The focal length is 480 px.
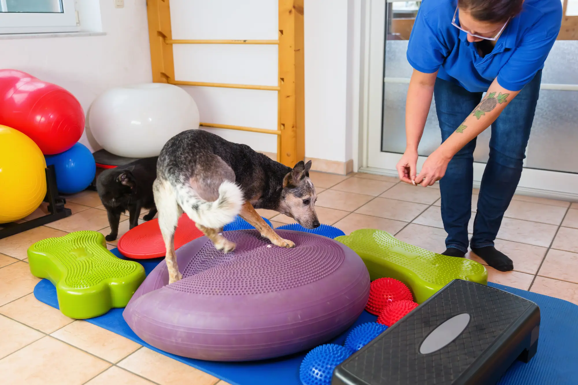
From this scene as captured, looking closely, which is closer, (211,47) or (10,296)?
(10,296)

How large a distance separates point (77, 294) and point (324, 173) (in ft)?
8.09

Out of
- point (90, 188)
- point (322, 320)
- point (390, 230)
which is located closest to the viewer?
point (322, 320)

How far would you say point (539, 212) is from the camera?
9.86 ft

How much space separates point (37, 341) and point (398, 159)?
9.23ft

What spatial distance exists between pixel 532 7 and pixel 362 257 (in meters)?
1.14

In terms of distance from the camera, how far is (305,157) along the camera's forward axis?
4.01 metres

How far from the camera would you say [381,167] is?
3.95 metres

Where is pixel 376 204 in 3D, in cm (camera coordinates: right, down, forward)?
(58, 8, 322)

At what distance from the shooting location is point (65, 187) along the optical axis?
3170 mm

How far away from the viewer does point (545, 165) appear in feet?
10.9

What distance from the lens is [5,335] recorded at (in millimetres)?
1792

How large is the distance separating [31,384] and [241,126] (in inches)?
116

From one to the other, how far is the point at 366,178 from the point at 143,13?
2.41 meters

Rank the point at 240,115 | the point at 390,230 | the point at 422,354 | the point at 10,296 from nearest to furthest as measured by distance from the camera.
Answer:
the point at 422,354, the point at 10,296, the point at 390,230, the point at 240,115

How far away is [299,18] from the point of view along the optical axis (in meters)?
3.62

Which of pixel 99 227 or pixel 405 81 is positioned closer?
pixel 99 227

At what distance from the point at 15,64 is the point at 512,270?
3384 millimetres

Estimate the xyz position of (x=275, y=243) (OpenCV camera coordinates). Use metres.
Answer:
(-0.06, 0.21, 2.02)

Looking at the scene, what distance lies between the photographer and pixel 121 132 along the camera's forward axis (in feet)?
11.3

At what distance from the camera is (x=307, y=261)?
177 cm

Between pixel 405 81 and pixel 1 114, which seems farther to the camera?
pixel 405 81

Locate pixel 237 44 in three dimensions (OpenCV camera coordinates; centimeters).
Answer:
(-43, -123, 403)
